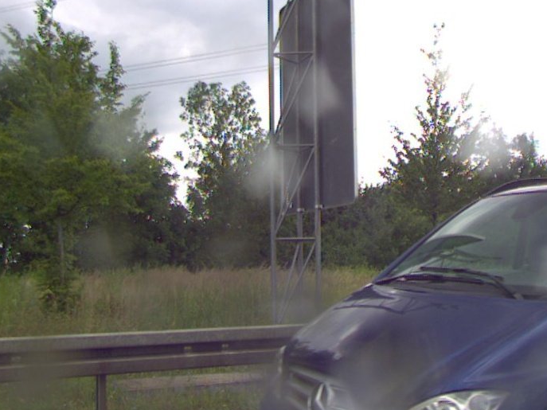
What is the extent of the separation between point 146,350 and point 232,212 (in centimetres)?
3332

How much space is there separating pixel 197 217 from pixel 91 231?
5.21 metres

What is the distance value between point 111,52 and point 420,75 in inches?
335

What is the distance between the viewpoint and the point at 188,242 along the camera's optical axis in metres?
36.1

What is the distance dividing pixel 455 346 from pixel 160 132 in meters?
33.8

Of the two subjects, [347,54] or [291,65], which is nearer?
[347,54]

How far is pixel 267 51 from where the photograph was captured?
8.93m

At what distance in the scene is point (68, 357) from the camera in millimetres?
5859

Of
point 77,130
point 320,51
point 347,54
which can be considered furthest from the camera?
point 77,130

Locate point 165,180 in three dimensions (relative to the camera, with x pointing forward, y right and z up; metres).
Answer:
(33.71, -4.60, 1.00)

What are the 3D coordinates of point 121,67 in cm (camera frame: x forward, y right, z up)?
(1496, -284, 248)

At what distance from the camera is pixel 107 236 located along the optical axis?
110ft

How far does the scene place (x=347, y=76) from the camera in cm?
790

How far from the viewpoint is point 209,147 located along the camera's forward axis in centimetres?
3710

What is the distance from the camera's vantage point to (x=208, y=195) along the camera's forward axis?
3669 cm

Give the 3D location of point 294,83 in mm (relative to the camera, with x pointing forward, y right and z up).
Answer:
(9164, 257, 1357)

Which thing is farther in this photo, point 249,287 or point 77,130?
point 249,287

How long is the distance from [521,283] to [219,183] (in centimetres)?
3212

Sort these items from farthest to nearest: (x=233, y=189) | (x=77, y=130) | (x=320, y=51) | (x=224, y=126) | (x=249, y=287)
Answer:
(x=224, y=126), (x=233, y=189), (x=249, y=287), (x=77, y=130), (x=320, y=51)

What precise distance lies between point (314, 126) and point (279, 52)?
4.65ft

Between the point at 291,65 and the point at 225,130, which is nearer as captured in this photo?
the point at 291,65

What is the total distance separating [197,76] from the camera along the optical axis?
40064 millimetres

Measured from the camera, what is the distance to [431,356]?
5.05 meters
